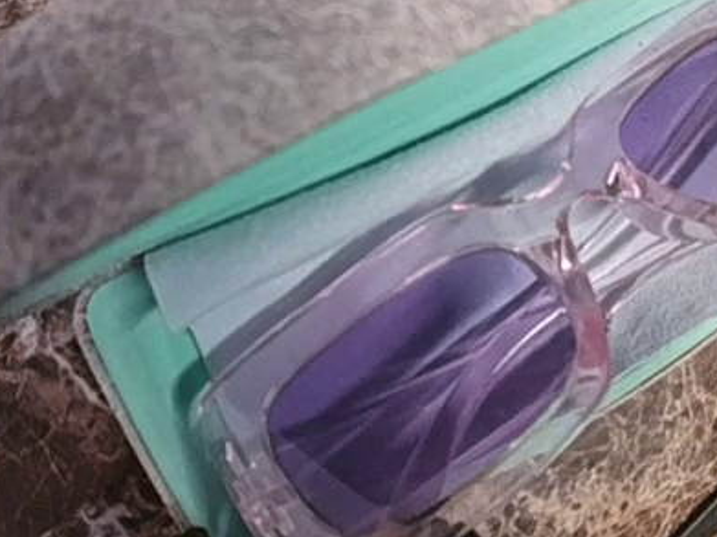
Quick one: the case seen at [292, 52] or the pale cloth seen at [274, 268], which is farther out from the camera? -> The pale cloth
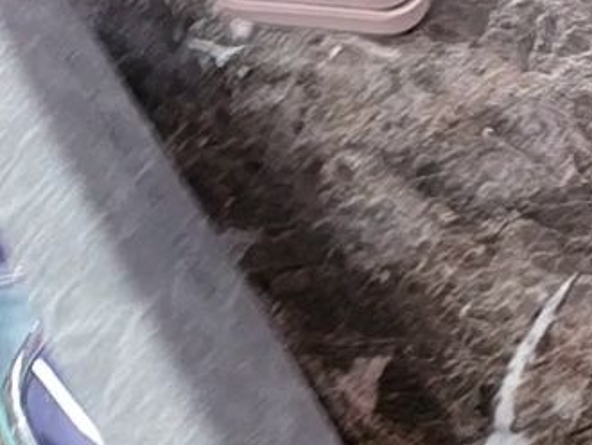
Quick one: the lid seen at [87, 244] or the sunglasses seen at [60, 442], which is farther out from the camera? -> The sunglasses
